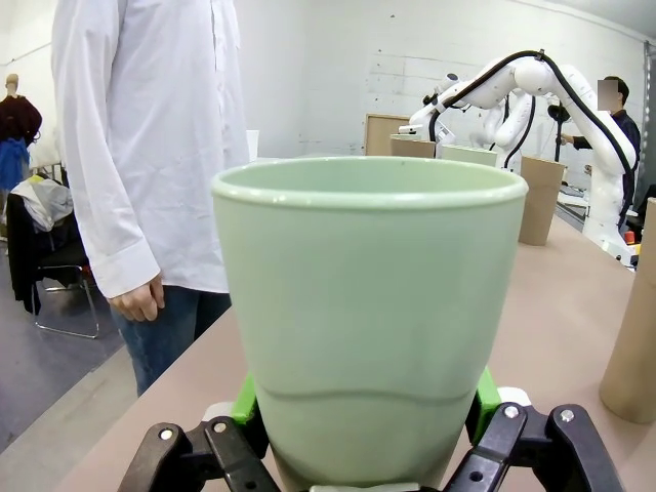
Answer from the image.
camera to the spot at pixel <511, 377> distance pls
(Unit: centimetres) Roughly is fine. 26 centimetres
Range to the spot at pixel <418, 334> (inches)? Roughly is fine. 3 inches
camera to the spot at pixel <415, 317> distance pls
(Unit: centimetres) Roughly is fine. 6 centimetres
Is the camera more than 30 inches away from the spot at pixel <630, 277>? No
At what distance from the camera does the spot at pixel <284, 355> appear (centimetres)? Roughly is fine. 7 centimetres
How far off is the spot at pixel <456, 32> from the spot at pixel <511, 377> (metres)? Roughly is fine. 3.86 metres
